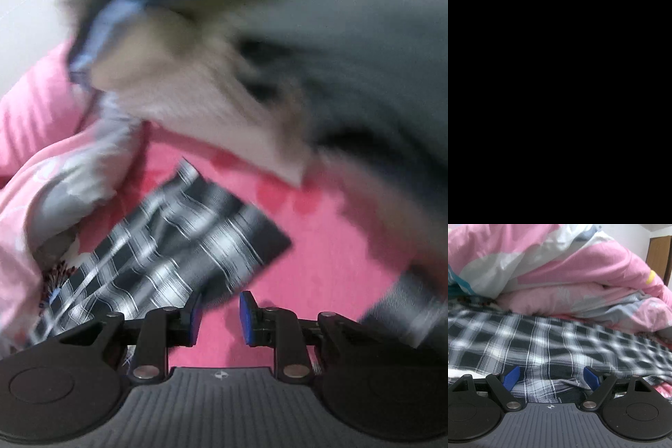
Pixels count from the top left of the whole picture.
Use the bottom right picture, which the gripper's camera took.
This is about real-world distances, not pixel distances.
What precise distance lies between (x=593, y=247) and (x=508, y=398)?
0.311 m

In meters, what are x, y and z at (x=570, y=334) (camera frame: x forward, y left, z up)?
(0.269, -0.022, 0.003)

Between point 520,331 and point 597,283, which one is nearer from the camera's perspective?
point 520,331

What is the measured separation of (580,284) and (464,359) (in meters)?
0.284

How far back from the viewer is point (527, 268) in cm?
22.7

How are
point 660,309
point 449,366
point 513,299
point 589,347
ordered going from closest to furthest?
point 449,366
point 589,347
point 513,299
point 660,309

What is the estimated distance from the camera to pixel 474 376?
0.378ft

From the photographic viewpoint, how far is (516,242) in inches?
7.37

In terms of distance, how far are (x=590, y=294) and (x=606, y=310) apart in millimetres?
78

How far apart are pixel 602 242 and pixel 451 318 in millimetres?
381

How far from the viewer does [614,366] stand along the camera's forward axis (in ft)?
0.665

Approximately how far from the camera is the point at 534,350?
0.590 ft

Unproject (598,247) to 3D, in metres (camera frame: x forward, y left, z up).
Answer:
(0.241, -0.094, 0.207)

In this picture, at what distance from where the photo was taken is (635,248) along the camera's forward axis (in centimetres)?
179.7

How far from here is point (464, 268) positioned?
7.23 inches

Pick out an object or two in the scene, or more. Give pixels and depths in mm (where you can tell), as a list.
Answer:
- black-and-white plaid shirt [544, 341]: 209 mm
- brown door [659, 257]

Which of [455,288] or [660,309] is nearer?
[455,288]

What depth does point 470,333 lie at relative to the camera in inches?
6.92
